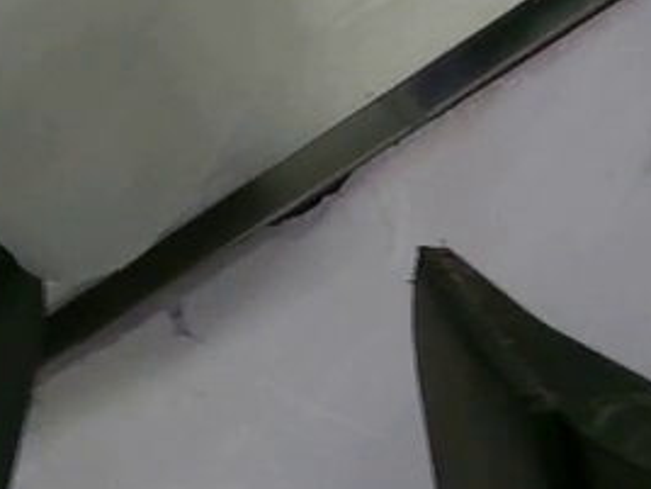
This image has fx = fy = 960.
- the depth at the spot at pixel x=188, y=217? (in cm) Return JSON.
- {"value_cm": 16.3}
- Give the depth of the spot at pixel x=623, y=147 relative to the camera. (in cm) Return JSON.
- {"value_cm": 24.4}
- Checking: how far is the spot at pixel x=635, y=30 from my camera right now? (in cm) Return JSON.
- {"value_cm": 20.1}
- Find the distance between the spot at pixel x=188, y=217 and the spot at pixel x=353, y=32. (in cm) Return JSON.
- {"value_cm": 4.2}
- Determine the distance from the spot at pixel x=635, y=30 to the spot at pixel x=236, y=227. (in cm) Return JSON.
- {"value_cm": 9.6}
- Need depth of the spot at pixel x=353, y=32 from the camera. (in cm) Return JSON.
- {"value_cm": 15.0}
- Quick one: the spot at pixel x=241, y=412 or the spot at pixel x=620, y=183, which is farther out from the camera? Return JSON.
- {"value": "spot at pixel x=620, y=183"}
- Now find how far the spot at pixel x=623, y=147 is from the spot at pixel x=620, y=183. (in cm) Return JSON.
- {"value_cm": 2.0}
